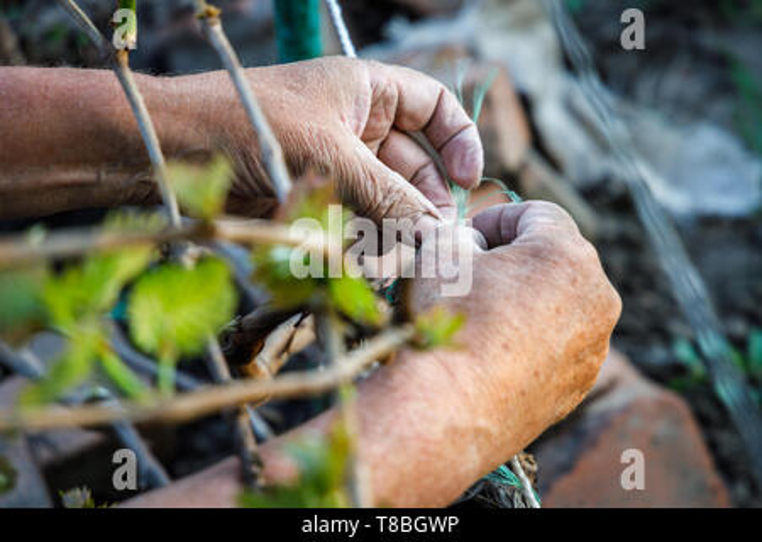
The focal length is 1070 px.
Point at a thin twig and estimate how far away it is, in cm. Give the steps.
Position in the image: (344, 407)
Opposite edges: (325, 309), (363, 507)
Size in pixels = √((363 - 325)² + (507 - 309)²) = 202 px
Actual size ≈ 8.5 cm
Distance from the camera = focal length × actual size / size in pixels = 1070 × 8.5 / 202 = 45.0 cm
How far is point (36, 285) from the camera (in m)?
0.407
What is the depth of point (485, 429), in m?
0.567
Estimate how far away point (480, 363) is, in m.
0.580
